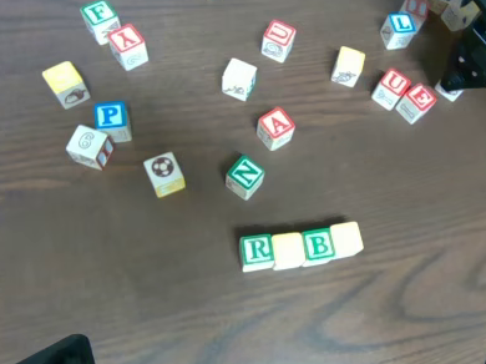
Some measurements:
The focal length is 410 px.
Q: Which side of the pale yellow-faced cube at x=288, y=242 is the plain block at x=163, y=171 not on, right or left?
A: right
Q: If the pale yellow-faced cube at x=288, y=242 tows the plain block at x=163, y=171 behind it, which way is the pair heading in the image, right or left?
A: right
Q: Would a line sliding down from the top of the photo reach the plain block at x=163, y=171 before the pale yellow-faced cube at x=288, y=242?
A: yes
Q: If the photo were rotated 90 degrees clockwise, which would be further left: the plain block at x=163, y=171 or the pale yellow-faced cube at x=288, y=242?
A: the pale yellow-faced cube
